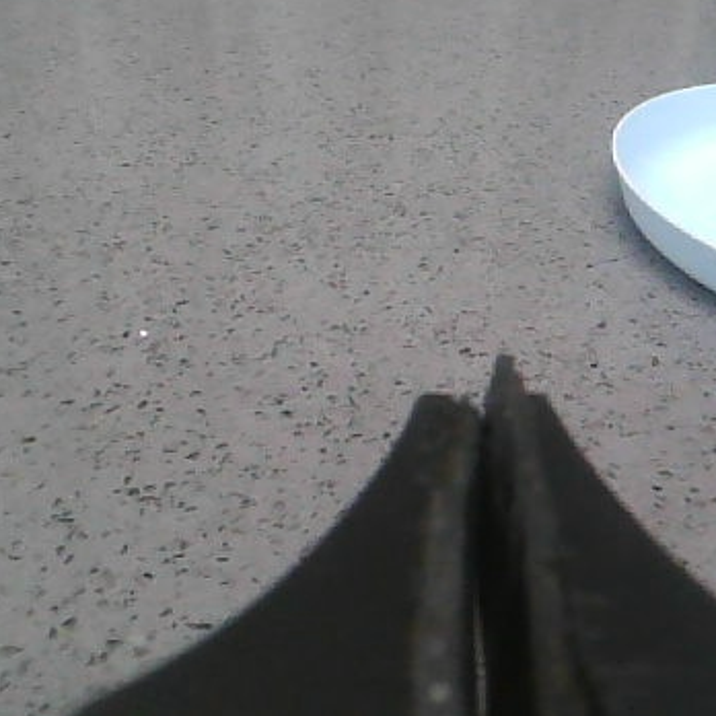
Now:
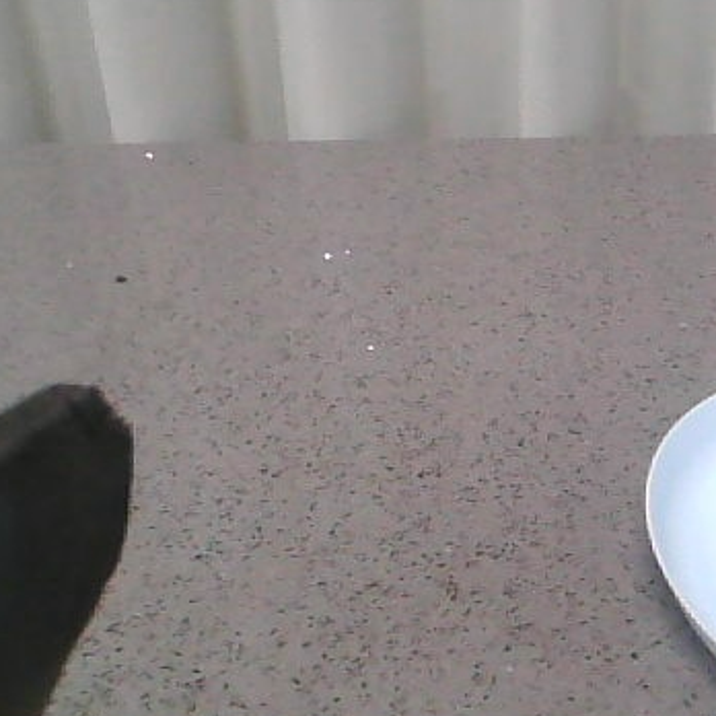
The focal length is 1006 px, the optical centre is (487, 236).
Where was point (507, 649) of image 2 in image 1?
[456, 251]
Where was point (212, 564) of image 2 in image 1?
[140, 171]
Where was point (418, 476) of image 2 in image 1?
[369, 137]
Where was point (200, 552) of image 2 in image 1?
[128, 162]
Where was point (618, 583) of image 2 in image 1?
[576, 220]
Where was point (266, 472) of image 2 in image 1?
[205, 119]
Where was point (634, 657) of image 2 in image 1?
[590, 267]
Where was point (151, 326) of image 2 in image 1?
[87, 16]
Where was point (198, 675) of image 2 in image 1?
[118, 240]
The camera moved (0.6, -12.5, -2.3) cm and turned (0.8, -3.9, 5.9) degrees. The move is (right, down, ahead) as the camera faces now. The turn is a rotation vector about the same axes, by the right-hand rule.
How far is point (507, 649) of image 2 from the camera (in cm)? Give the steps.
Match in image 1: (456, 251)
Lens distortion: small
Without the rotation = (456, 251) rotated by (-0.8, 3.9, -5.9) degrees = (527, 265)
Disparity in y = 265 - 649 = -384 px
Pixels from centre = 265 - 236 = 29 px
Depth = (focal length × move down - pixels from centre × move ahead) / disparity = (1006 × (-12.5) - 29 × (-2.3)) / (-384) = (-12575 - (-66.7)) / (-384) = -12508.3 / (-384) = 32.6 cm
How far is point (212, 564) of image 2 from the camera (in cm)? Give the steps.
Match in image 1: (140, 171)
Lens distortion: small
Without the rotation = (140, 171) rotated by (-0.8, 3.9, -5.9) degrees = (211, 218)
Disparity in y = 218 - 564 = -346 px
Pixels from centre = 218 - 236 = -18 px
Depth = (focal length × move down - pixels from centre × move ahead) / disparity = (1006 × (-12.5) - (-18) × (-2.3)) / (-346) = (-12575 - 41.4) / (-346) = -12616.4 / (-346) = 36.5 cm
